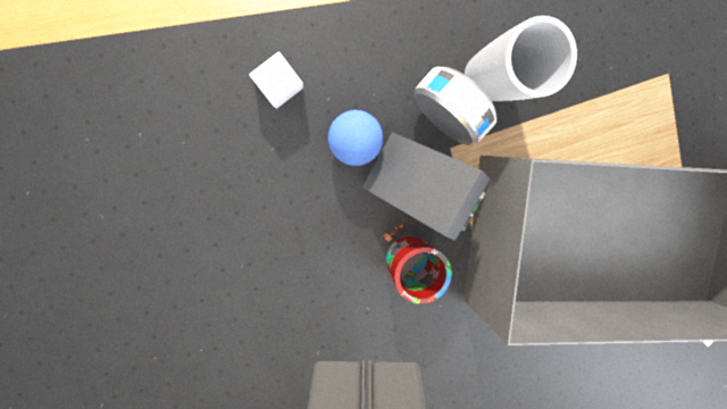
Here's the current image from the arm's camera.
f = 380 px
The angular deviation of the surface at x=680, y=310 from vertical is 0 degrees.
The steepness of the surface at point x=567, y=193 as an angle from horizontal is 0 degrees.
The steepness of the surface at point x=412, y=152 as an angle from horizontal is 48 degrees.
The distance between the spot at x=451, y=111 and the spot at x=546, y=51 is 0.113 metres.
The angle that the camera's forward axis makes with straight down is 13 degrees.
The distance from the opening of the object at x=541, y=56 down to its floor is 0.102 metres.
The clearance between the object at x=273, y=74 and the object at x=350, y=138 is 0.047 metres.
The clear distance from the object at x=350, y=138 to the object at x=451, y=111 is 0.047 metres.
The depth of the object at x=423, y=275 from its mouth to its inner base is 0.059 metres.
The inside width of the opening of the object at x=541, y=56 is 0.058 metres.
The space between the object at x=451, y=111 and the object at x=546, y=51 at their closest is 0.014 metres.
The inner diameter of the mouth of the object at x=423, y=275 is 0.051 metres.
